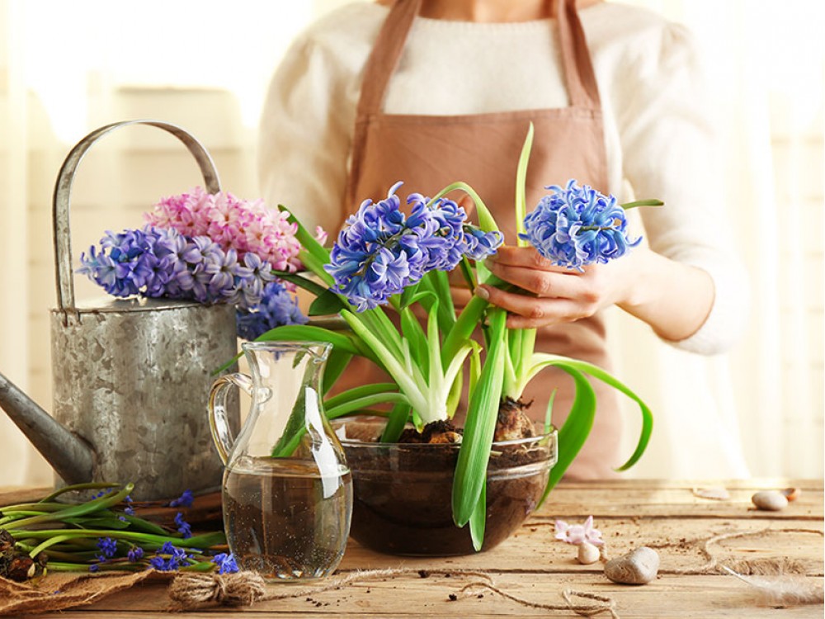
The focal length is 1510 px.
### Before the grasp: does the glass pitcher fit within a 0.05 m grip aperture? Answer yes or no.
no

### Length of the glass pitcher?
about 0.21 m

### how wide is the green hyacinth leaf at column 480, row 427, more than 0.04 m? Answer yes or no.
no

